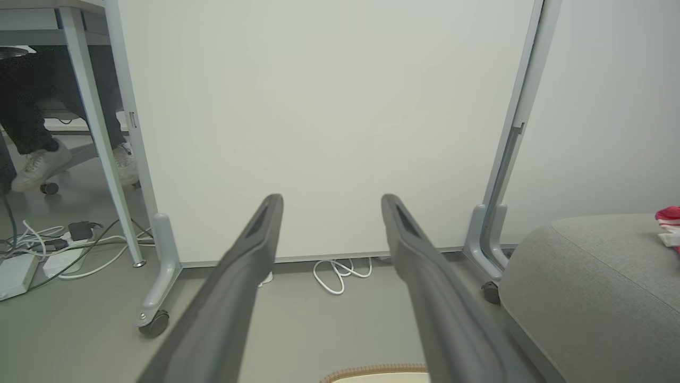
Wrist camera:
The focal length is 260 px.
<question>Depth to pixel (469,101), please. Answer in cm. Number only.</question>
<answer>70.5</answer>
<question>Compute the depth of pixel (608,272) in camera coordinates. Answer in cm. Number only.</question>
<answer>41.1</answer>
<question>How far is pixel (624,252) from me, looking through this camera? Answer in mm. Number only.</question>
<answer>422</answer>
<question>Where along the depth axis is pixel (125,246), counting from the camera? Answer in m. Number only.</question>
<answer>0.964</answer>
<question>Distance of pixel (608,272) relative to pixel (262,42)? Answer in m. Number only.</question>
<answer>0.800</answer>
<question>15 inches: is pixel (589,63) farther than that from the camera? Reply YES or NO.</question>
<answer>YES</answer>
